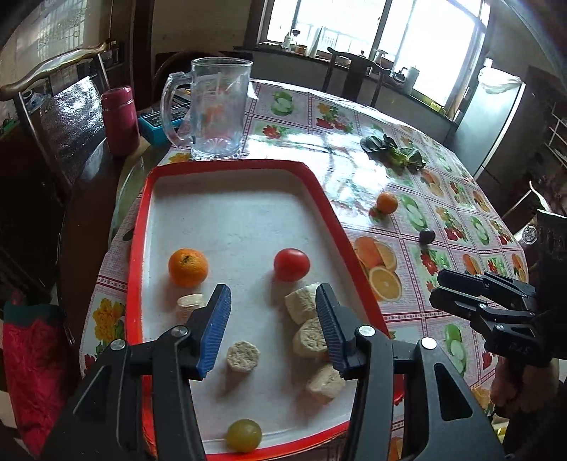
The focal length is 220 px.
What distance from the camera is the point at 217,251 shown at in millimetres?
213

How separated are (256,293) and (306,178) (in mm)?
167

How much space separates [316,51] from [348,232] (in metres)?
1.61

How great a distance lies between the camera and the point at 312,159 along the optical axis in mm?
355

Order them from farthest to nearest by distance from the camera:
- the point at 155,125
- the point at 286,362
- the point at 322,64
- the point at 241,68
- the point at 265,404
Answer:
the point at 322,64
the point at 155,125
the point at 241,68
the point at 286,362
the point at 265,404

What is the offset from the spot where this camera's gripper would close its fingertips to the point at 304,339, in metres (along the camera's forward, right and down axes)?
(0.012, 0.023, 0.042)

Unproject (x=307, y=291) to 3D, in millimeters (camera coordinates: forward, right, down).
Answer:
(165, 27, 46)

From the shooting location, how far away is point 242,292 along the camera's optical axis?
19.2cm

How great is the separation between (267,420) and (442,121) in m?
2.13

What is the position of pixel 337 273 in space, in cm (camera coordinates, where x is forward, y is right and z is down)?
(22.1, 6.9, 4.3)

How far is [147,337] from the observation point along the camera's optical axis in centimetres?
14.5

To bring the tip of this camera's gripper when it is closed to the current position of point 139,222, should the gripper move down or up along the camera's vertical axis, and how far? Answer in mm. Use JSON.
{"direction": "up", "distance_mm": 45}

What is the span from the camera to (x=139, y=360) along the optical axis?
6.0 cm

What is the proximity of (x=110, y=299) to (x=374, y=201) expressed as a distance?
0.37 meters

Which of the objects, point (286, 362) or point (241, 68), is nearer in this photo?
point (286, 362)

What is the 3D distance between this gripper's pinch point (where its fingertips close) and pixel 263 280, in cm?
7.4

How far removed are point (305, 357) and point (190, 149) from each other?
1.071 ft

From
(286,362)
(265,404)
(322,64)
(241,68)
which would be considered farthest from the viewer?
(322,64)

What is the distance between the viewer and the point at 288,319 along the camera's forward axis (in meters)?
0.18

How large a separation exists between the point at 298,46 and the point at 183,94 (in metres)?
1.29

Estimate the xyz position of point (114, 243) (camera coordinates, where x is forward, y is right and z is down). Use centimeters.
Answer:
(19.4, -17.3, 1.2)

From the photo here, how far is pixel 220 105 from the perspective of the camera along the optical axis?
0.24 m

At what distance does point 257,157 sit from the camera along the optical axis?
0.33m

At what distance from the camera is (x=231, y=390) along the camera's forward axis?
0.14m

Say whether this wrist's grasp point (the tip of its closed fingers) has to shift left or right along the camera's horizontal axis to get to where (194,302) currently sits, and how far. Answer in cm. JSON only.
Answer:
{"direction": "left", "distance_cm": 6.0}

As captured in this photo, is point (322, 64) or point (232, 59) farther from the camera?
point (322, 64)

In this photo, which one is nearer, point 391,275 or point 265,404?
point 265,404
